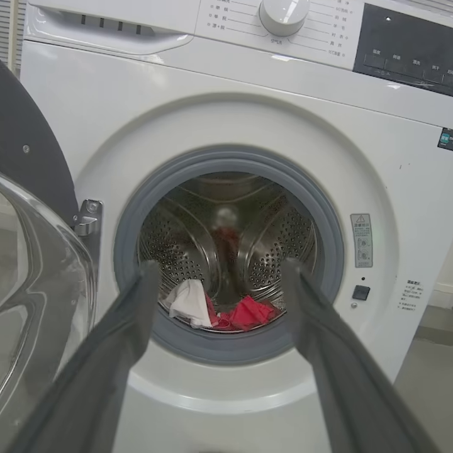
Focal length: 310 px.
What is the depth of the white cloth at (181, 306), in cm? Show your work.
Real size ≈ 6.7 cm
Edges: (169, 309), (205, 302)
Apparent size = √((205 − 169)² + (309 − 302)²) = 37 px
Distance = focal length × real size ÷ apparent size = 310 × 6.7 ÷ 37 = 56.1 cm
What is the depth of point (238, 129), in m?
0.402
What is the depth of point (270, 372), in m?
0.511
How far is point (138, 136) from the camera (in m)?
0.406
